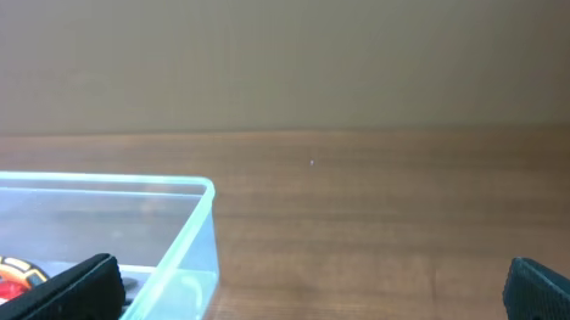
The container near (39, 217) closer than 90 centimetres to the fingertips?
Yes.
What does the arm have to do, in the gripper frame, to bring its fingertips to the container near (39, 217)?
26.3 centimetres left / 15.7 centimetres down / 22.9 centimetres forward.
